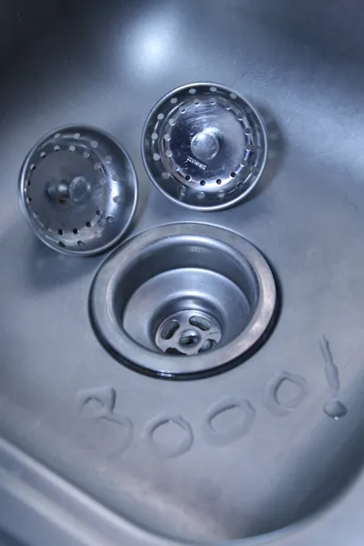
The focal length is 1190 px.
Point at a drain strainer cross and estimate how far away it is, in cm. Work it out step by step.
Position in the image: (187, 333)
Edge pixels: (156, 337), (220, 329)
Span in the image = sqrt((220 - 156)^2 + (337 - 329)^2) = 64 px
Physical span: about 4.1 cm
Depth = focal length * physical span / span in the image = 1190 * 4.1 / 64 = 76.2 cm
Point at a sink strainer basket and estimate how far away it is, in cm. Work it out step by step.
Position in the image: (78, 190)
Edge pixels: (67, 126), (89, 255)
Span in the image = sqrt((89 - 67)^2 + (255 - 126)^2) = 131 px
Physical span: about 8.3 cm
Depth = focal length * physical span / span in the image = 1190 * 8.3 / 131 = 75.4 cm
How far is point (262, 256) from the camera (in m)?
0.748
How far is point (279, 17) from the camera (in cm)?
77.3
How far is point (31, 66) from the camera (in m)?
0.795
